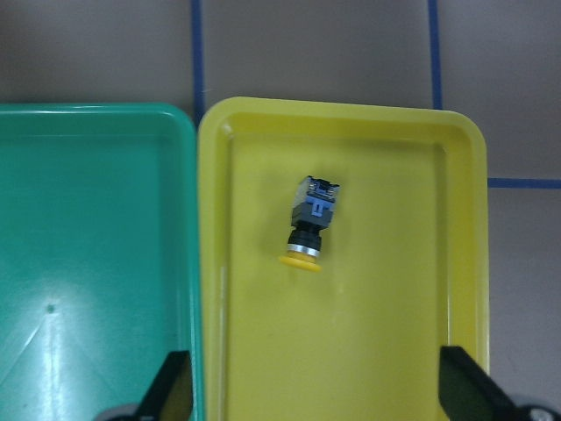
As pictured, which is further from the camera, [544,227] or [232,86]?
[544,227]

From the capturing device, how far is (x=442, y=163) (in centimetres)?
38.8

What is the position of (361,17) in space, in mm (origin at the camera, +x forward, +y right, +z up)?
(387, 75, 183)

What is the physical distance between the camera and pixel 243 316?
1.173 feet

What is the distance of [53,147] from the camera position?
1.115 feet

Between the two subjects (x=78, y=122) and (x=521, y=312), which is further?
(x=521, y=312)

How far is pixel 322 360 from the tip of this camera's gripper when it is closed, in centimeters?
22.1

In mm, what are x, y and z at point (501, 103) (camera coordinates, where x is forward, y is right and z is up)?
(404, 218, 107)

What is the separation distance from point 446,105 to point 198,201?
0.26 metres

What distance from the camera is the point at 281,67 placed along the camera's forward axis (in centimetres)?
37.4

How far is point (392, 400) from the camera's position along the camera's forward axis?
373 millimetres

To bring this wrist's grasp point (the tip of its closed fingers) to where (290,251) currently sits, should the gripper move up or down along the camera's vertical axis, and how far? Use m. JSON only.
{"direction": "up", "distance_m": 0.024}

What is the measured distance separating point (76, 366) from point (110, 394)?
3.6 cm

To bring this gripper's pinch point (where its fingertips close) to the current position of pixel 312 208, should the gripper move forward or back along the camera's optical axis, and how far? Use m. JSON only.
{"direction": "forward", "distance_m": 0.173}

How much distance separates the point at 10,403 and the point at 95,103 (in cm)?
25.2

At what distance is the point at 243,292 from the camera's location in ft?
1.18

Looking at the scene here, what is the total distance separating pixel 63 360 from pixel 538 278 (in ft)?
1.45

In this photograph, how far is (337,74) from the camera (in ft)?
1.25

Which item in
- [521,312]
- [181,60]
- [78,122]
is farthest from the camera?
[521,312]

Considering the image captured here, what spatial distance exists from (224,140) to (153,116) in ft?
0.20

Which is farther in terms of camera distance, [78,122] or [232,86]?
[232,86]

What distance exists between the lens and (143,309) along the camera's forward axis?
0.34 m

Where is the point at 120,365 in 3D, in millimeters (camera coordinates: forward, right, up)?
(339, -135, -129)

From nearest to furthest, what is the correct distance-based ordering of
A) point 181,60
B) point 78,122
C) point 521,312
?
point 78,122, point 181,60, point 521,312

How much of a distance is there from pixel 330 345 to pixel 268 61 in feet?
0.86

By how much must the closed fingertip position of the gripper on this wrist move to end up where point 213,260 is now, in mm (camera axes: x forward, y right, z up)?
(169, -67, 17)

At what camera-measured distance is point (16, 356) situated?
0.33 metres
